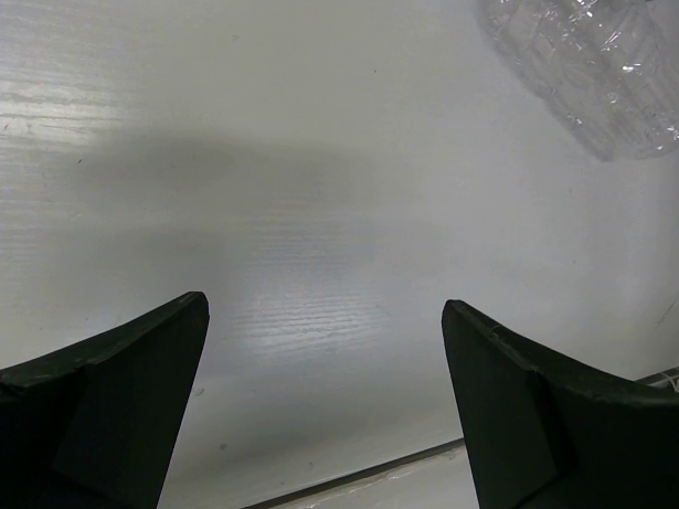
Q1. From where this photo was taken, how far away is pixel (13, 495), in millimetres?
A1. 66 millimetres

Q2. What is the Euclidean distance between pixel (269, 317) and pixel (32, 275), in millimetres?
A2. 112 millimetres

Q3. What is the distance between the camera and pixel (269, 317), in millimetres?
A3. 241 millimetres

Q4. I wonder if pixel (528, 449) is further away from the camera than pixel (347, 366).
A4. Nope

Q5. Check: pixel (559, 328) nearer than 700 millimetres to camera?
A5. Yep

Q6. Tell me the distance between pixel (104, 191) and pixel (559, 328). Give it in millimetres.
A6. 355 millimetres

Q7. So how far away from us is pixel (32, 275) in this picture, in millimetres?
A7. 185 millimetres

